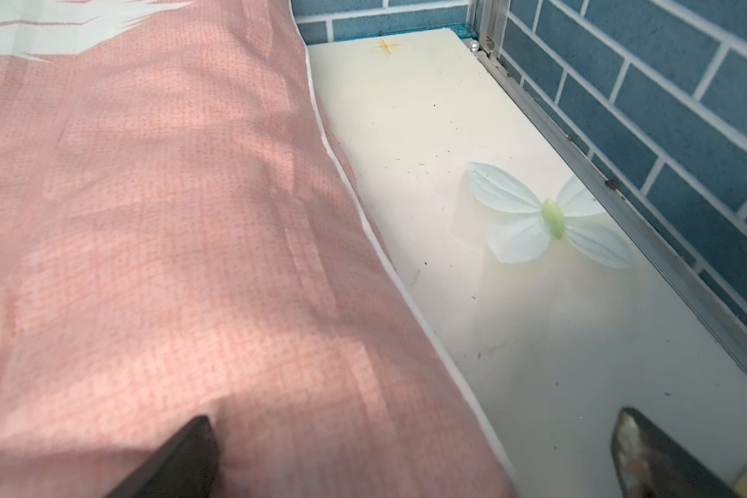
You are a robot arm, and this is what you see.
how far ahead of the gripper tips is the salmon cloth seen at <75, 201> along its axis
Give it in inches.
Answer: 2.2in along the approach axis.
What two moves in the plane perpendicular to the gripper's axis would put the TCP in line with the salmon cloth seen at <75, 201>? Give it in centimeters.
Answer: You'd move 11.1cm to the left and 2.6cm up.
